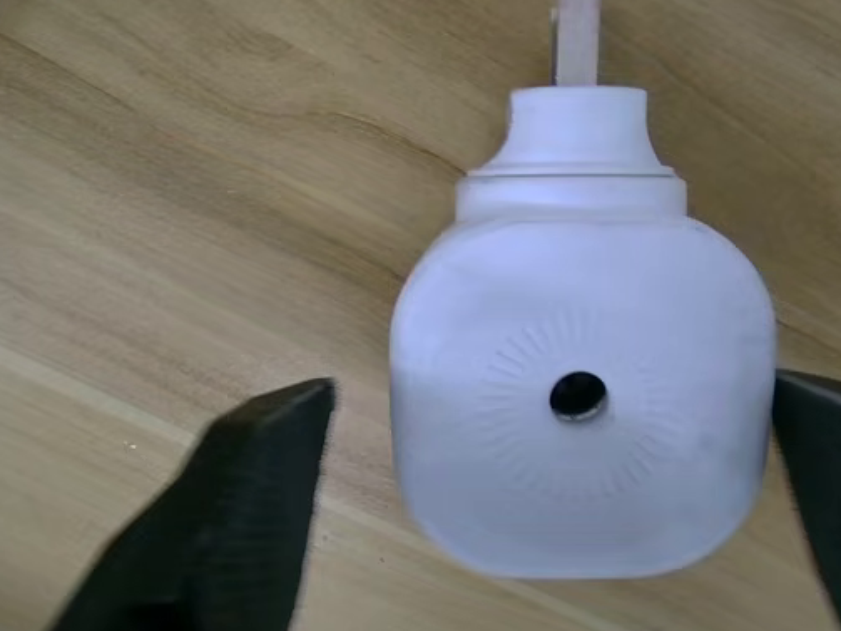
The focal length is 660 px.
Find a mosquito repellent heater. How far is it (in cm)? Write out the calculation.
Location: (582, 409)
Endpoints: (407, 281), (761, 281)
Apparent size = 761 − 407 = 354 px
Real size ≈ 4.8 cm
Distance from the camera = focal length × real size / apparent size = 660 × 4.8 / 354 = 8.9 cm
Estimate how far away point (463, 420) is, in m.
0.088
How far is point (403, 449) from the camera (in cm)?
9.5
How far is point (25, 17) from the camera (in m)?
0.115
